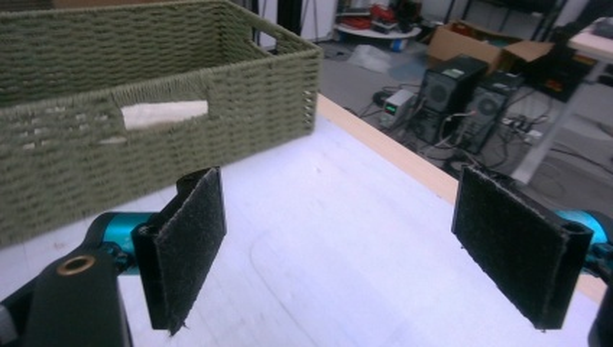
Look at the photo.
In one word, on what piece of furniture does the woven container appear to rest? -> Table
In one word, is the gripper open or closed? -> Open
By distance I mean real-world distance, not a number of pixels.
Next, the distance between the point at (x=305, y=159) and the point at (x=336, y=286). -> 17.8 centimeters
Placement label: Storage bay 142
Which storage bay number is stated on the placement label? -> The placement label states storage bay 142.
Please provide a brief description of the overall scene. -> Two dark gripper fingers with teal parts extend over a white surface, with a green woven container standing at the left. In the background, dark electronic equipment, cables and an open cardboard box are visible on the floor.
